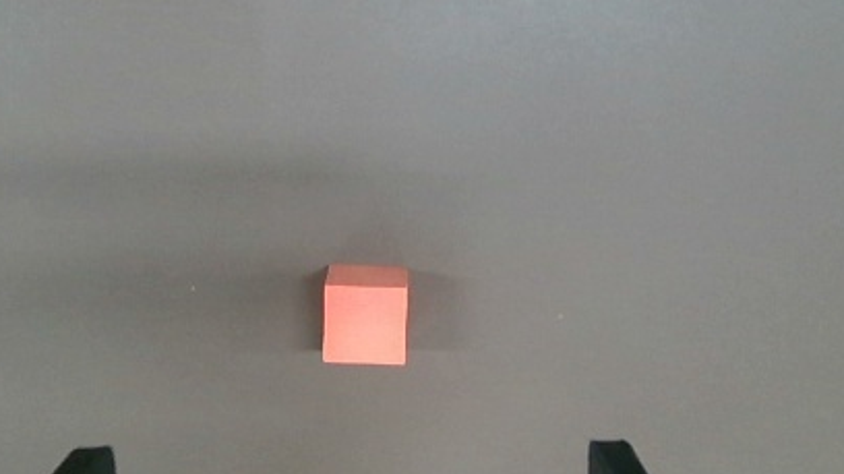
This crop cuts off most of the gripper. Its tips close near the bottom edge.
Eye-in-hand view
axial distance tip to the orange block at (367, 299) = 41.9 centimeters
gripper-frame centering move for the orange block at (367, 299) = 1.4 centimeters to the left, then 8.6 centimeters down
